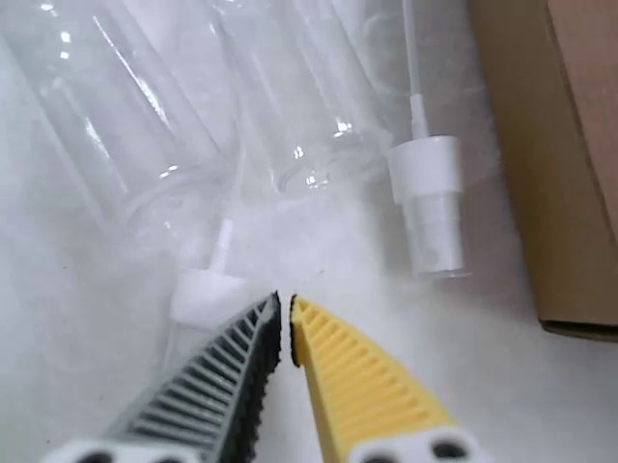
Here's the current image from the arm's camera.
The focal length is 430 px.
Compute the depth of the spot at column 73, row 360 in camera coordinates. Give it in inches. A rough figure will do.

7 in.

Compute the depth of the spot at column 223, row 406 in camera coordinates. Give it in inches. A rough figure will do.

4 in.

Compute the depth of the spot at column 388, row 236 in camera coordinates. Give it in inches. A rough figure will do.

7 in.

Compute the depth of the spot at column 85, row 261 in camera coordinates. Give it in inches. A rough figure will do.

7 in.

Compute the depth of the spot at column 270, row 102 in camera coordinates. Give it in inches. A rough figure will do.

7 in.

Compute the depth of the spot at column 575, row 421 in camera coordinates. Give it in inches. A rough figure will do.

6 in.

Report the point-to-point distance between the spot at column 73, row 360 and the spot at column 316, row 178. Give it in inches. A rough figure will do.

5 in.

